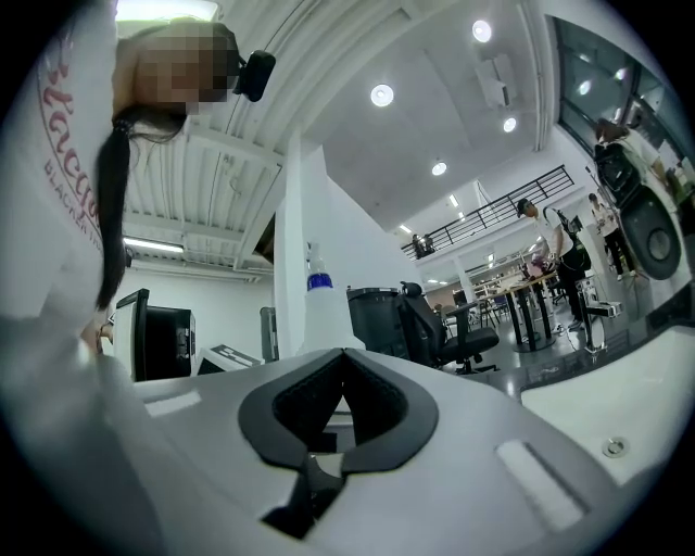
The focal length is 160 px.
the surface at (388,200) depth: 6.02 m
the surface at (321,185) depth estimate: 1.00 m
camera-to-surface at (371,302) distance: 1.16 m
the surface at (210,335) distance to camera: 2.87 m
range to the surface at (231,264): 3.46 m
